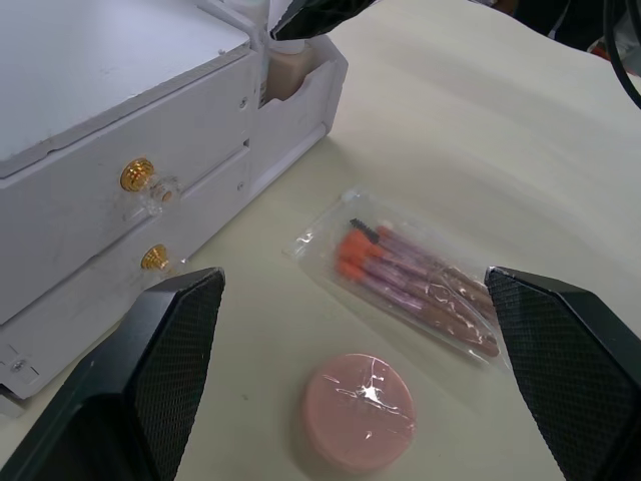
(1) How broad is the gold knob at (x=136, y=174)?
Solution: 1.3 cm.
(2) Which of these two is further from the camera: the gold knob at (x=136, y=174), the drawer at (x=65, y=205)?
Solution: The gold knob.
